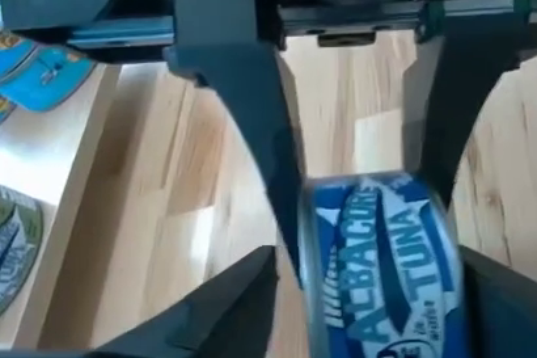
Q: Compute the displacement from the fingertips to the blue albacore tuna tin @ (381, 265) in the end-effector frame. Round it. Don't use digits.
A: Right by zero centimetres, up by one centimetre, back by two centimetres.
